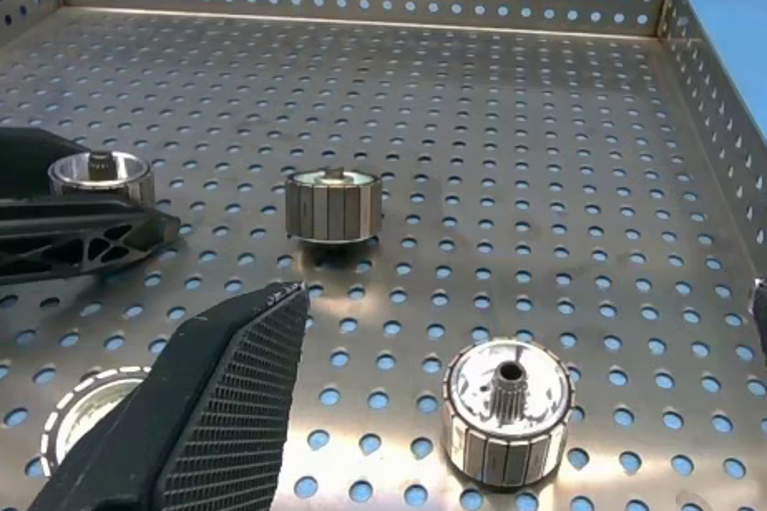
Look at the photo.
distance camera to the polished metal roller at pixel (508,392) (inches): 6.8
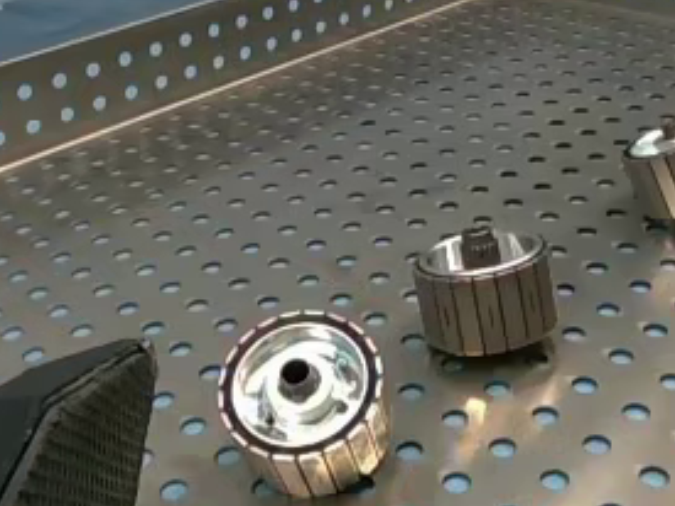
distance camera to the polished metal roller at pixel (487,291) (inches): 10.1
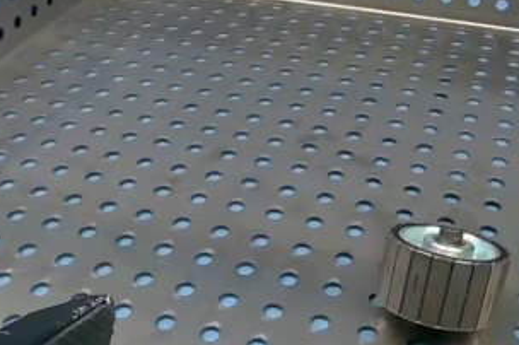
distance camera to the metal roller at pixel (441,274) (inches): 7.7
